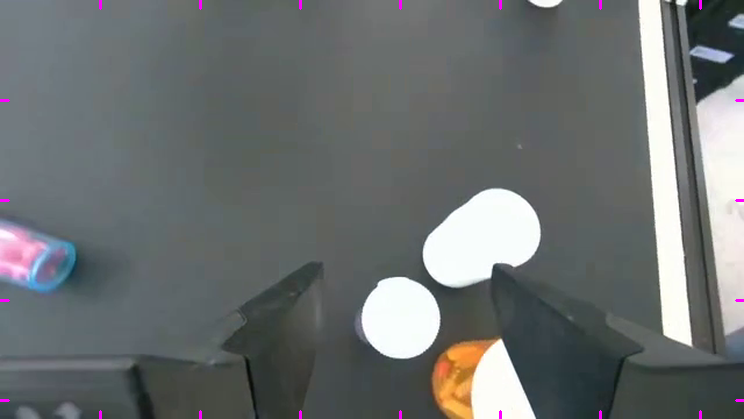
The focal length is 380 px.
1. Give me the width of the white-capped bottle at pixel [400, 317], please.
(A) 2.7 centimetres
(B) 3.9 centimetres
A
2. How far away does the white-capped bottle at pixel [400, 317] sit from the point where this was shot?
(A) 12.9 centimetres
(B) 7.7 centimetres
A
